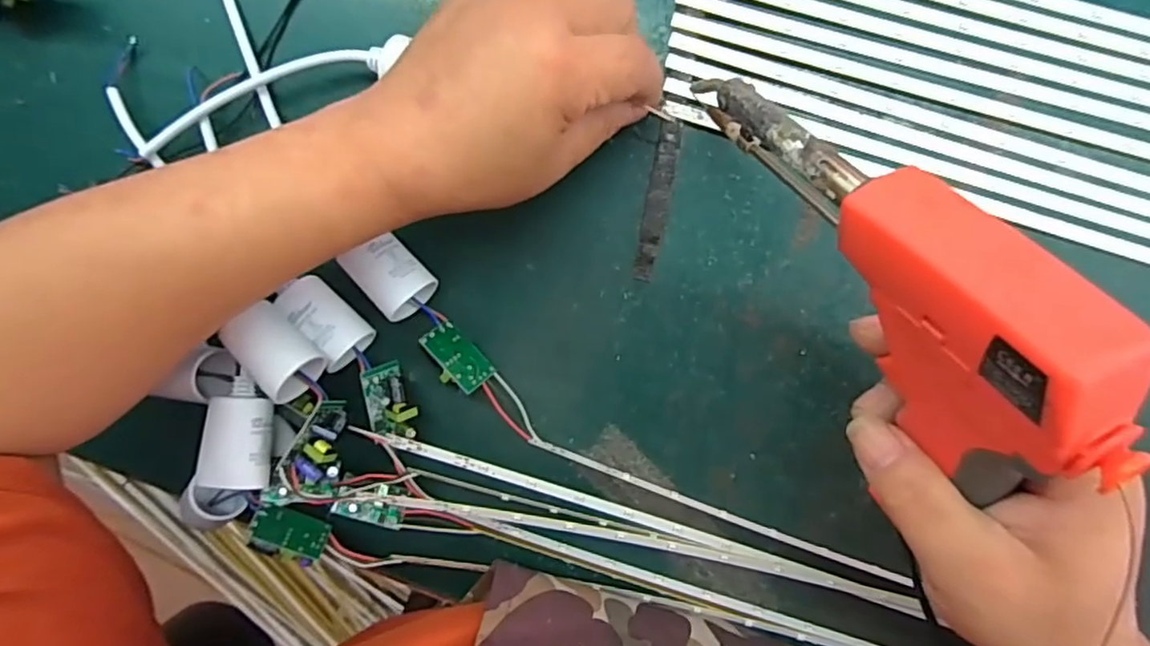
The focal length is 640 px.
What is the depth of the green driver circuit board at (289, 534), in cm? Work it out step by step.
Opposite edges: (251, 522), (325, 547)
True size ≈ 3.8 cm
Size in pixels = √((325 − 251)² + (547 − 522)²) = 78 px
Distance from the camera = focal length × true size ÷ size in pixels = 640 × 3.8 ÷ 78 = 31.2 cm
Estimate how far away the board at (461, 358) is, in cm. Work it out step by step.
Opposite edges: (428, 331), (479, 387)
True size ≈ 3.8 cm
Size in pixels = √((479 − 428)² + (387 − 331)²) = 76 px
Distance from the camera = focal length × true size ÷ size in pixels = 640 × 3.8 ÷ 76 = 32.0 cm
